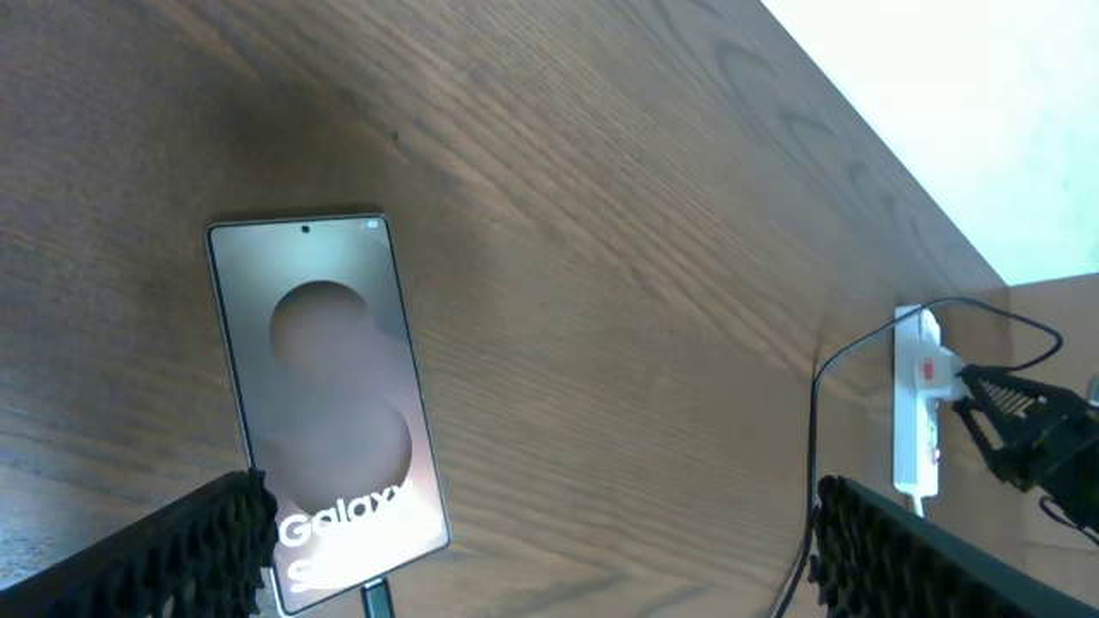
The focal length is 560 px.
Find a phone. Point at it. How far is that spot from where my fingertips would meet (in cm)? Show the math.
Where the fingertips would meet: at (548, 507), depth ≈ 9.5 cm
Phone: at (306, 285), depth ≈ 24.0 cm
Forward = object depth - fingertip depth = 24.0 - 9.5 = 14.5 cm
Right of the fingertips ≈ -10.6 cm
Down from the fingertips ≈ -4.4 cm
Total distance = √(forward² + right² + down²) = √(14.5² + (-10.6)² + (-4.4)²) = 18.5 cm
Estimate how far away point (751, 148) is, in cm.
49.7
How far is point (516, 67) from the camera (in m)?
0.342
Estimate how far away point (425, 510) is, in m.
0.259
